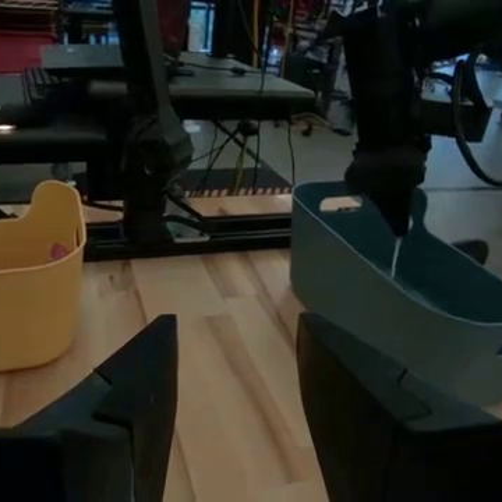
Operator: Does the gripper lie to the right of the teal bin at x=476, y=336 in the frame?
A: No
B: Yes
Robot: A
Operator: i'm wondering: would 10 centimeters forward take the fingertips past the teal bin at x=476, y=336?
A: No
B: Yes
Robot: A
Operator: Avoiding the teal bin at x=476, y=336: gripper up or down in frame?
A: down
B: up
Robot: B
